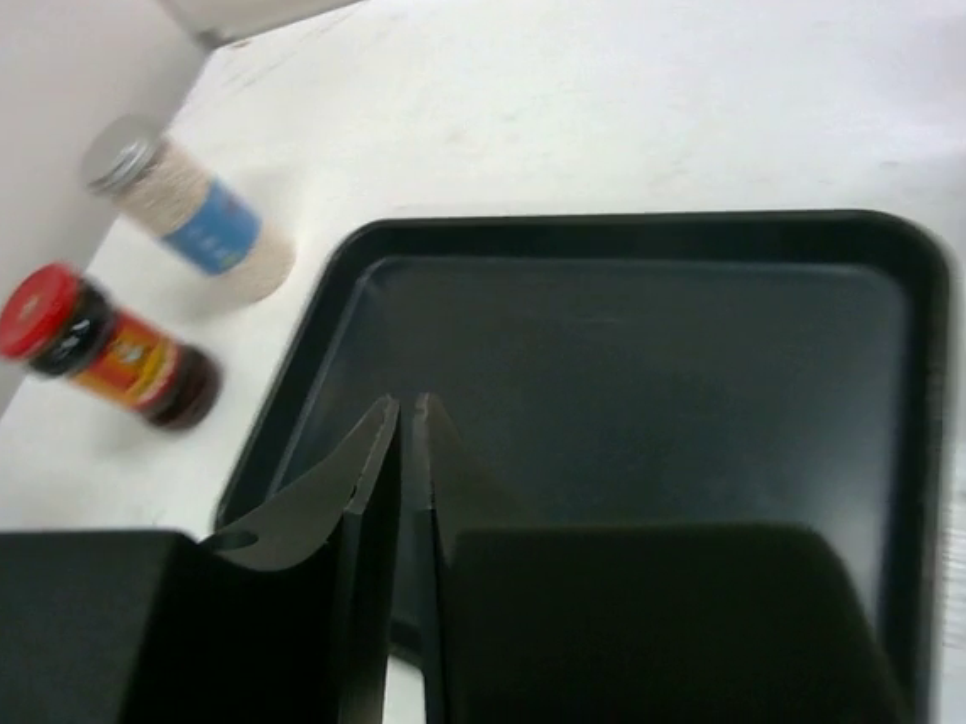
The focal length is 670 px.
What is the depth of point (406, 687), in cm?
31.1
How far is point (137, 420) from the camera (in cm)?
51.6
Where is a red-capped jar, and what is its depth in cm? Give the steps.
Pixel: (58, 325)
Edges: (8, 300), (216, 392)
Span in pixels = sqrt((216 - 8)^2 + (392 - 300)^2) = 227 px
Physical span ≈ 14.2 cm
Distance = focal length * physical span / span in pixels = 670 * 14.2 / 227 = 41.9 cm
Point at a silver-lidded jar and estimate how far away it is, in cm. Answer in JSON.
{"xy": [132, 164], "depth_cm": 40.4}
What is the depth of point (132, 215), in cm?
43.1
